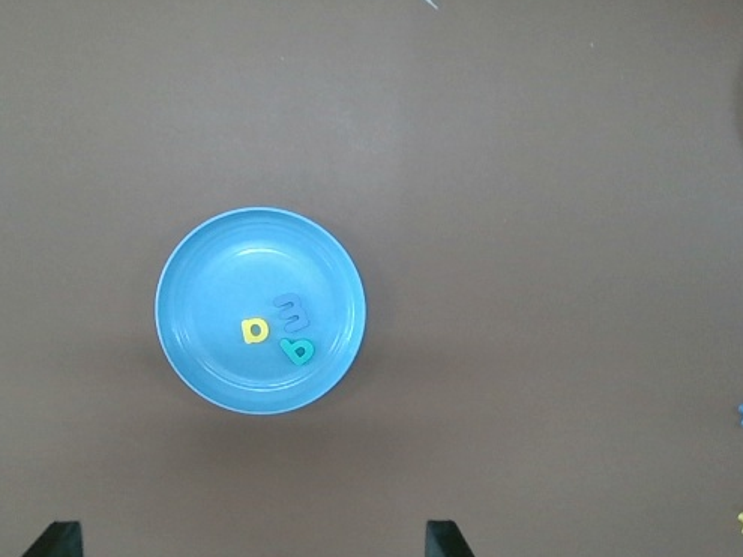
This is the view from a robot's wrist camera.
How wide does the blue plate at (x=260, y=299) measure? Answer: That'd be about 19.7 centimetres.
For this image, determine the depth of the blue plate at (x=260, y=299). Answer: Close to 56.3 centimetres.
